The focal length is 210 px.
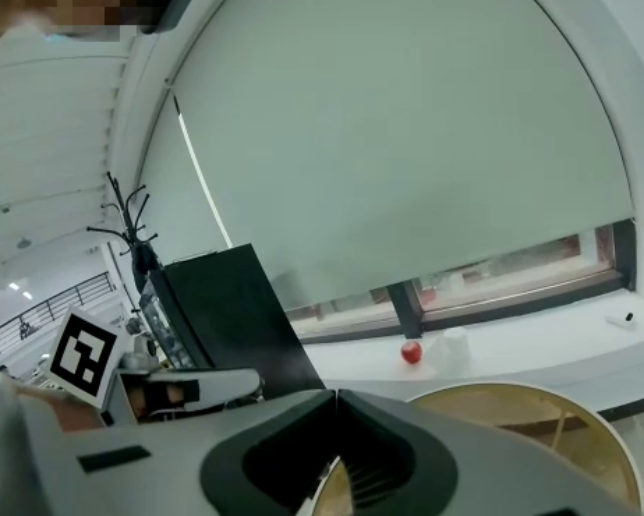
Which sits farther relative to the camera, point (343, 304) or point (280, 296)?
point (343, 304)

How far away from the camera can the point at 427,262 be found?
66.5 cm

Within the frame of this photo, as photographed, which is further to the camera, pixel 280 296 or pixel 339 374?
pixel 280 296

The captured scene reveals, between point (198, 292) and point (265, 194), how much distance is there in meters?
0.56

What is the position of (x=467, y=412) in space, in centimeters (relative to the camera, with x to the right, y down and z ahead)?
(37.4, 38.9, 38.0)

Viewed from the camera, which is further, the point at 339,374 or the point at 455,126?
the point at 339,374

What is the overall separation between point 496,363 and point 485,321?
246 mm

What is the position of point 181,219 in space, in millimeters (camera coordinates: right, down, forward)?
(-1117, -330, 1563)

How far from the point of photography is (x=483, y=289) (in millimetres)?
785

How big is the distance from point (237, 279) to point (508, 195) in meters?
0.91

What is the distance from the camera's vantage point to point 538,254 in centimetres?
62.4

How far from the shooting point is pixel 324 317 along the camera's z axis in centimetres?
144.9

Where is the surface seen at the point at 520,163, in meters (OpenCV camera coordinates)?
(0.544, -0.289, 0.435)

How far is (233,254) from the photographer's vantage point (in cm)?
76.1

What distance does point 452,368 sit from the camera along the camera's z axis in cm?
54.4

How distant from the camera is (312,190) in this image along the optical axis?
844 millimetres

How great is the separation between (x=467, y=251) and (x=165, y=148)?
212.3 centimetres

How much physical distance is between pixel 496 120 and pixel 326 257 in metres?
0.76

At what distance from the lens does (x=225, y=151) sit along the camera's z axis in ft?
3.51

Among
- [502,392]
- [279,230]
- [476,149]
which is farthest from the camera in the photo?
[279,230]

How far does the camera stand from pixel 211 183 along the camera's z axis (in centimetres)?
120.8

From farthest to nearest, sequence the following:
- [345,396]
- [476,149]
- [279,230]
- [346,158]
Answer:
[279,230] > [346,158] > [476,149] > [345,396]

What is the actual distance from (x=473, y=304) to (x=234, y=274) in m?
0.95
